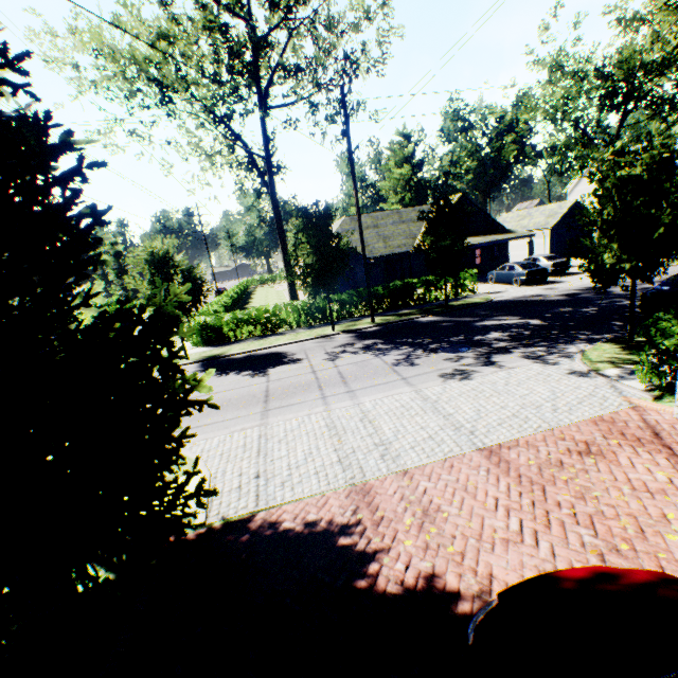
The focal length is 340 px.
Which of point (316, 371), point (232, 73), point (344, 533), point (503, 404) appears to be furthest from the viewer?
point (232, 73)

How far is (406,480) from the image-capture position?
634 centimetres

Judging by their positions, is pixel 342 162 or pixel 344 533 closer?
pixel 344 533

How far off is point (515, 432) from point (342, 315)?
16293 millimetres

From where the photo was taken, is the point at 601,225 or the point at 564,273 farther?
the point at 564,273

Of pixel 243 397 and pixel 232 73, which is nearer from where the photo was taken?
pixel 243 397

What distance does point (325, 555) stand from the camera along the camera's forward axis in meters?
4.80

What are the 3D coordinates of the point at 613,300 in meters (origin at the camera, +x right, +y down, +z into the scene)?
(13.44, -1.89, 16.58)

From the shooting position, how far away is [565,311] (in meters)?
15.9

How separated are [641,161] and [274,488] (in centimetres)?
1252

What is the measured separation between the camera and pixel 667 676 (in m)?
1.86

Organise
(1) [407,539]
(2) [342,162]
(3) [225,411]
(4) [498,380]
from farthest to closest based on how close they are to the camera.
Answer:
1. (2) [342,162]
2. (3) [225,411]
3. (4) [498,380]
4. (1) [407,539]

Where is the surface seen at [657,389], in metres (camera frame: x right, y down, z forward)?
(7.25, 1.15, 7.72)

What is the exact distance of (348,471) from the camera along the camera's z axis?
692cm

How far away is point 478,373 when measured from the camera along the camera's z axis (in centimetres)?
1062

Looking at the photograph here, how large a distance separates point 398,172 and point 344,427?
211ft

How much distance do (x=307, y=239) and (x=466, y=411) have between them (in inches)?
460

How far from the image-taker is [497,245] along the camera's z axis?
1346 inches

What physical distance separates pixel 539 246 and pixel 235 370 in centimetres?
3585

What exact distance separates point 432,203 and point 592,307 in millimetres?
9648

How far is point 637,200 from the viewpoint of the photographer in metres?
9.40

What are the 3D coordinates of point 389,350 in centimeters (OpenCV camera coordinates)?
(215, 48, 1448)

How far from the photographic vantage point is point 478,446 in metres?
7.08
